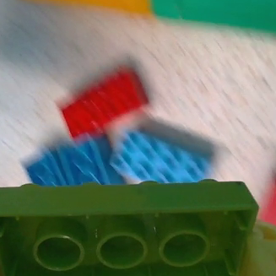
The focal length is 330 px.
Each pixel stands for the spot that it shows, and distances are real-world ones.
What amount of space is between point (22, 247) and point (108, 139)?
18.2 centimetres

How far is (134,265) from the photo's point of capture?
0.274ft

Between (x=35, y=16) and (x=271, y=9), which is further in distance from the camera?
(x=35, y=16)

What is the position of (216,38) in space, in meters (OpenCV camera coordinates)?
(0.051, -0.065, 0.216)

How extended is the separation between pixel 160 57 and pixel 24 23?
0.420 feet

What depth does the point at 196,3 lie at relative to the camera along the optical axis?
0.583ft

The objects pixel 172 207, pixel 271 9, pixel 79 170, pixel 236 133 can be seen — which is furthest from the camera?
pixel 79 170

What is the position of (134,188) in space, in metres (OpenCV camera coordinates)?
(-0.001, 0.012, 0.083)

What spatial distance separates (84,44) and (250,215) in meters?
0.209

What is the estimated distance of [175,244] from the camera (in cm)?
8.8

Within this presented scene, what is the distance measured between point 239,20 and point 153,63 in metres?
0.073

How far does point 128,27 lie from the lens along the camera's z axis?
238 millimetres

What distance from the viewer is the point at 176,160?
0.719 feet

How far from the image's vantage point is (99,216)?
0.081 metres

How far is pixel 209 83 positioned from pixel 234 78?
0.054 ft

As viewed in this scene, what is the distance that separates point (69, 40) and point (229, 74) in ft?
0.420

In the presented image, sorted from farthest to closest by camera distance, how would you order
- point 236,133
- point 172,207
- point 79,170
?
1. point 79,170
2. point 236,133
3. point 172,207

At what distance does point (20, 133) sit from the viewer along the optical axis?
293 millimetres

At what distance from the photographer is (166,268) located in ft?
0.296

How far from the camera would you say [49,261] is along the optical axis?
81mm

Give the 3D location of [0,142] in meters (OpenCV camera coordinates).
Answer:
(-0.129, 0.004, 0.304)

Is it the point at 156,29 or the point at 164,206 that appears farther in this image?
the point at 156,29

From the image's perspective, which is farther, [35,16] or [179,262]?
[35,16]
